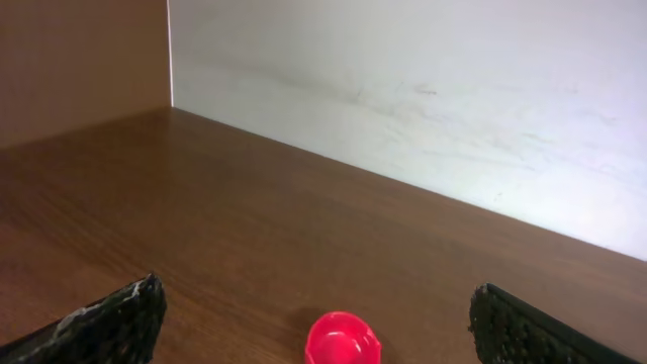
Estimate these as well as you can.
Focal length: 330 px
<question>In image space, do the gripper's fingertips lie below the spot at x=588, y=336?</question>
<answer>no</answer>
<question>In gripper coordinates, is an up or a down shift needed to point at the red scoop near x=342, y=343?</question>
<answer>down</answer>
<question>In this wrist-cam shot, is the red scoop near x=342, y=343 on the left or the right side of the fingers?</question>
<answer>right</answer>
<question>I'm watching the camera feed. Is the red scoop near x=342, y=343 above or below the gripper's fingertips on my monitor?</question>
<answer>below</answer>
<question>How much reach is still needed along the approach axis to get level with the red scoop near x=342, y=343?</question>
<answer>4.7 inches</answer>
